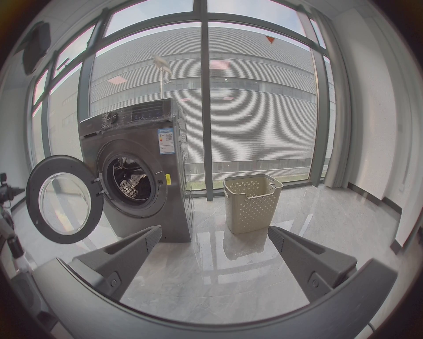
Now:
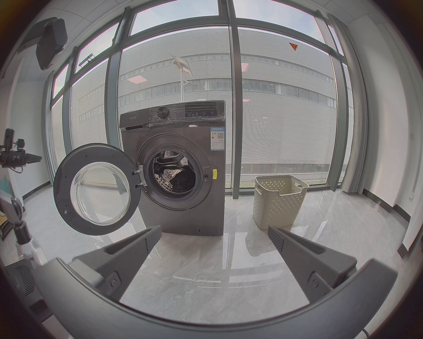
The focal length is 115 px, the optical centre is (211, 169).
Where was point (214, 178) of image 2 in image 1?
[168, 184]
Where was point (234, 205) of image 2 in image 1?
[208, 207]
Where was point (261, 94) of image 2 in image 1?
[231, 89]
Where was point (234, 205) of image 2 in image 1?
[207, 208]
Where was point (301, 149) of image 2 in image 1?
[278, 145]
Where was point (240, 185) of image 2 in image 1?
[215, 186]
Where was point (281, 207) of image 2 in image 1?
[251, 210]
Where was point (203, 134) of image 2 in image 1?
[151, 137]
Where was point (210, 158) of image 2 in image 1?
[161, 162]
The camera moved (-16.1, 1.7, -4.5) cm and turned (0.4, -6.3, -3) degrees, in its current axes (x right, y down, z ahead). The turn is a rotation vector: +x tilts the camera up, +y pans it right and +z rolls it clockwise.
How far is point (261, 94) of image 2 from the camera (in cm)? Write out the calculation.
Same point in image 1: (231, 89)
Lens distortion: too large to triangulate
Depth: about 93.2 cm
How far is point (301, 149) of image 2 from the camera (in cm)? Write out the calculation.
Same point in image 1: (278, 145)
Lens distortion: too large to triangulate
Depth: about 109.2 cm
